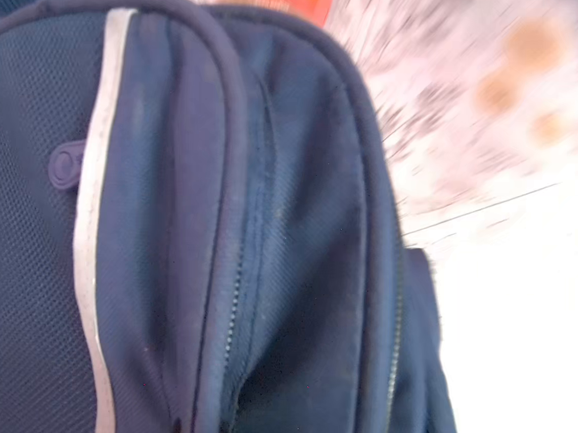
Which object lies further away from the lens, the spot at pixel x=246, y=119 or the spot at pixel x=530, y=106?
spot at pixel x=530, y=106
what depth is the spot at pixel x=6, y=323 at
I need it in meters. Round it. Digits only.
0.10
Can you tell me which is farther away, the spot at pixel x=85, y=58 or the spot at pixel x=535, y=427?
spot at pixel x=535, y=427
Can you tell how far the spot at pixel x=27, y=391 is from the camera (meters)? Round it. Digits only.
0.10
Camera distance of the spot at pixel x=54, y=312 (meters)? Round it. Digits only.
0.10
